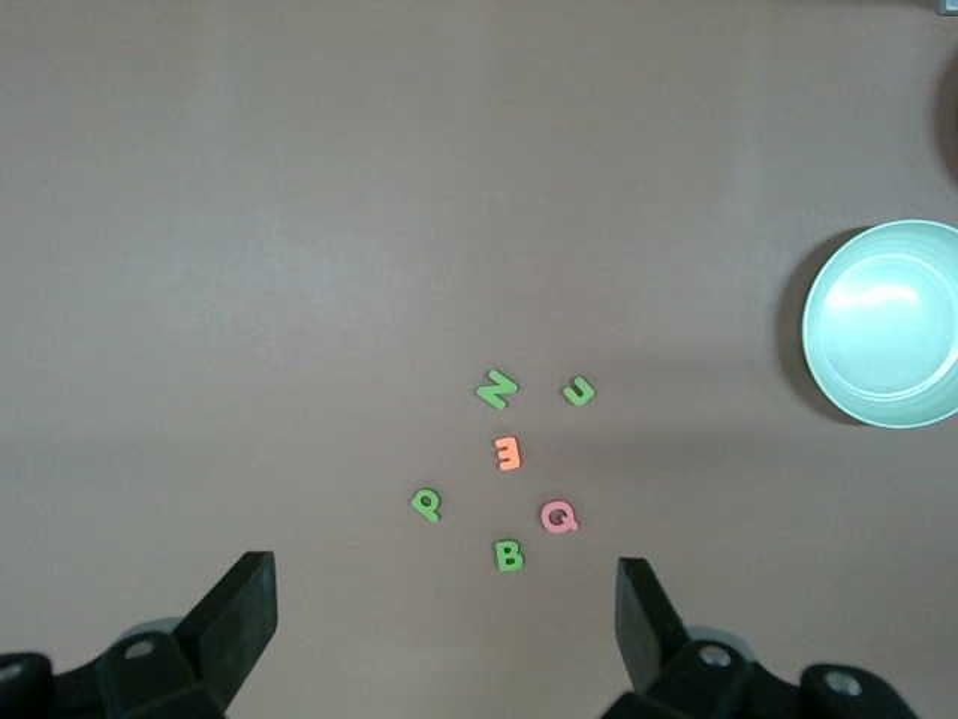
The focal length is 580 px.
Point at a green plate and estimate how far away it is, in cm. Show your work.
Pixel: (879, 325)
Endpoints: (880, 226), (880, 426)
Size in the image = 426 − 226 = 200 px
True size ≈ 19.0 cm
Depth = focal length × true size / size in the image = 580 × 19.0 / 200 = 55.1 cm
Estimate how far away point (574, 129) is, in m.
0.56
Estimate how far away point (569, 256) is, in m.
0.57
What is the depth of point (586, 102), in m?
0.56
